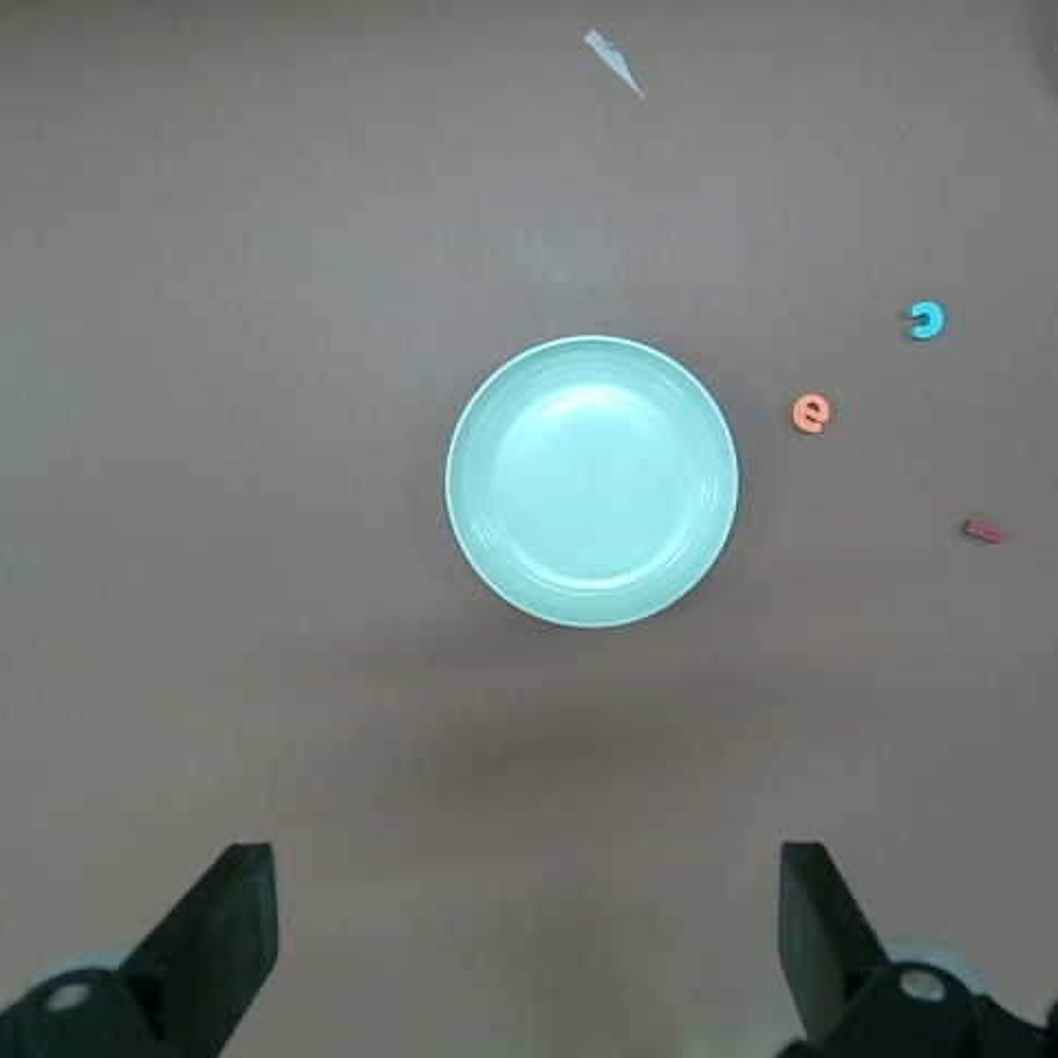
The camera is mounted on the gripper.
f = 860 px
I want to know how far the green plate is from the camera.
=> Roughly 23.4 inches from the viewpoint.
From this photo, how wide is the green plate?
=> Around 7.7 inches across.
